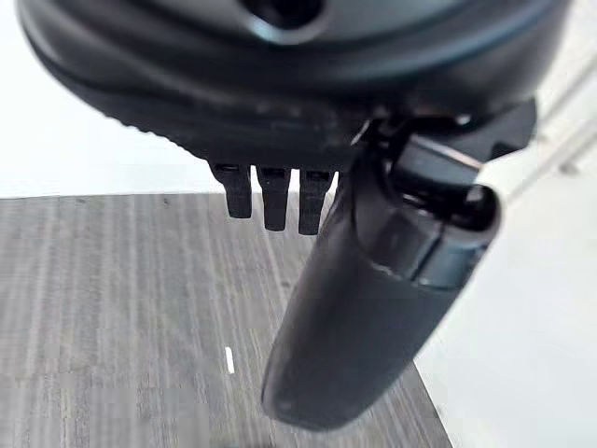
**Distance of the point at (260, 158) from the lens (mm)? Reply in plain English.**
Looking through the camera, the point at (260, 158) is about 77mm away.

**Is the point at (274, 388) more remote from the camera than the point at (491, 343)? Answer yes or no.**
no

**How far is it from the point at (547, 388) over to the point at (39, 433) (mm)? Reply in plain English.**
The 3D distance between the point at (547, 388) and the point at (39, 433) comes to 835mm.

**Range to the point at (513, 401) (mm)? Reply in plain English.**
From the lens, the point at (513, 401) is about 494mm away.

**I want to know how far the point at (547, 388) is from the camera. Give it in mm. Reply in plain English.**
The depth of the point at (547, 388) is 437mm.

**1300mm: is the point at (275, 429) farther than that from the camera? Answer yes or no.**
no

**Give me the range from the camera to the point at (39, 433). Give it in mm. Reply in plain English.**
The distance from the camera to the point at (39, 433) is 464mm.

